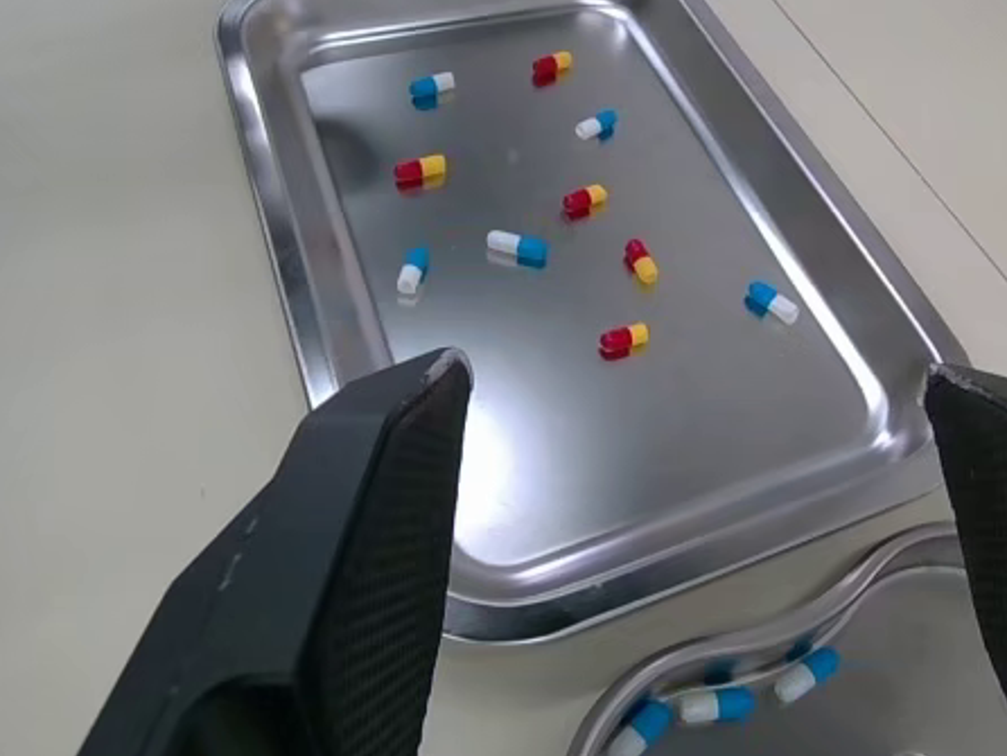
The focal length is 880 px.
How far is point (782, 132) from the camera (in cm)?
35.8
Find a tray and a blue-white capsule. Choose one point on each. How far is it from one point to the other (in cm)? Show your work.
Tray: pixel (628, 479), depth ≈ 28.5 cm
Blue-white capsule: pixel (804, 675), depth ≈ 24.6 cm
Offset across the image ≈ 7.0 cm
Depth offset = 28.5 - 24.6 = 3.9 cm
Total distance = √(offset across the image² + depth offset²) = √(7.0² + 3.9²) = 8.0 cm
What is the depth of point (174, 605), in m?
0.06
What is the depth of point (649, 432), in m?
0.30
